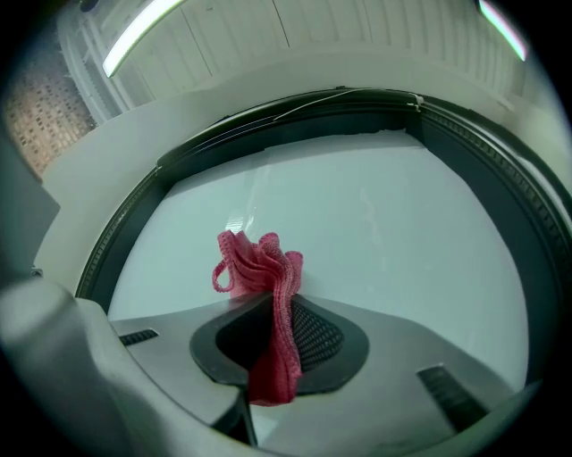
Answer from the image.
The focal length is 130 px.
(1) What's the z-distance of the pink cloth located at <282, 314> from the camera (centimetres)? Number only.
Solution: 9.6
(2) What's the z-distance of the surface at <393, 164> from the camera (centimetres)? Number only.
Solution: 19.1
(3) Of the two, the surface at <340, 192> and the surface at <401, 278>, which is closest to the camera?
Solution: surface at <401, 278>
